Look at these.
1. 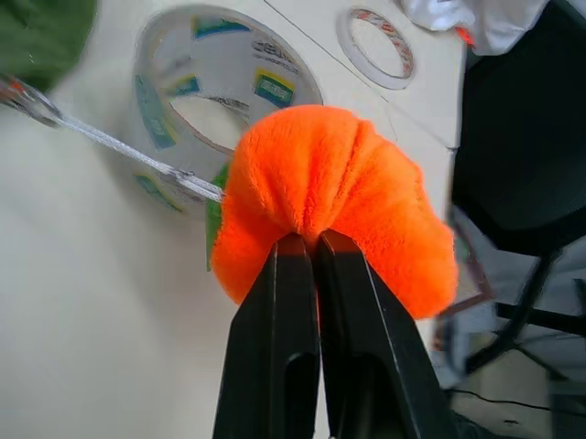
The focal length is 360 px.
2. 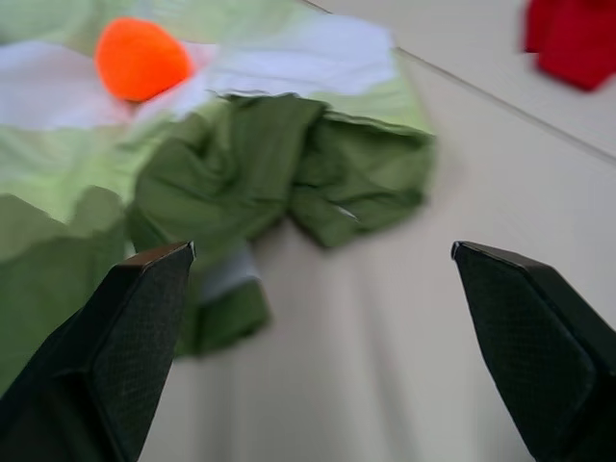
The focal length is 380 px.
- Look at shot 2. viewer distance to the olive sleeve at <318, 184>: 22.9 cm
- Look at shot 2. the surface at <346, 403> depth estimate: 18.3 cm
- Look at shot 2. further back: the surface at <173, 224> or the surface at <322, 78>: the surface at <322, 78>
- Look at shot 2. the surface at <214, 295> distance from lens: 20.4 cm
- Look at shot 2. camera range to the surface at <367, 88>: 29.5 cm
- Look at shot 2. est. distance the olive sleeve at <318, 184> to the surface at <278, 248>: 4.8 cm
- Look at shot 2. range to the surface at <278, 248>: 24.0 cm
